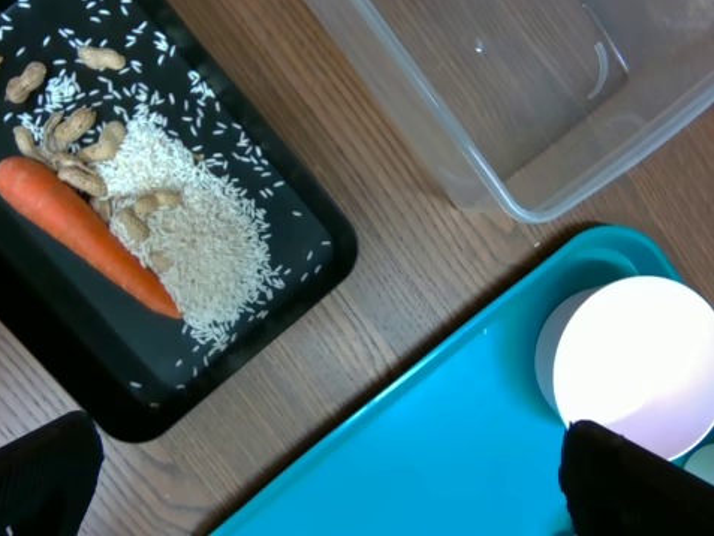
> Give the lateral move that would center the gripper on the black tray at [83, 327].
(A) 6.3in right (B) 6.3in left
(B) 6.3in left
> How far would my fingertips travel in a straight line to get to the carrot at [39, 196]?
(A) 6.1in (B) 10.3in
(B) 10.3in
> How much space is there between your fingertips and the cup at [632, 358]?
(A) 23.8in (B) 12.5in
(B) 12.5in
> how far is the black tray in front of gripper along the direction its pointing
(A) 18.3in (B) 11.7in (C) 4.8in (D) 7.5in
(D) 7.5in
